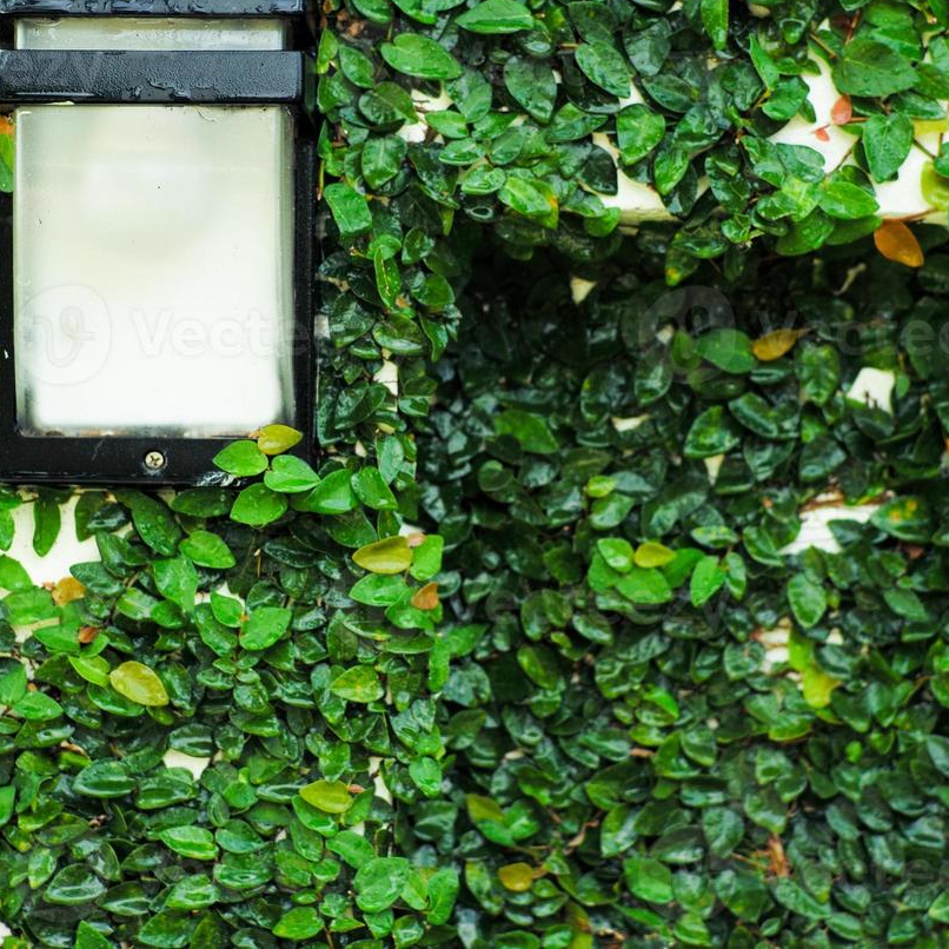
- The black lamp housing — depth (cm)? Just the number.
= 82.6
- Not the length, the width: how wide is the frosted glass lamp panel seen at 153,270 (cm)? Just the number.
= 13.5
